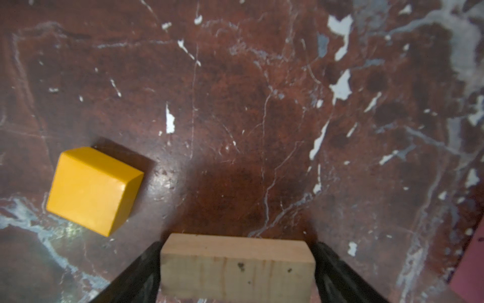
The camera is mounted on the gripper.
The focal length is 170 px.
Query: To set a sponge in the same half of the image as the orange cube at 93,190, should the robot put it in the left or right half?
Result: left
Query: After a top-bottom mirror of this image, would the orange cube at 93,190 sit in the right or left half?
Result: left
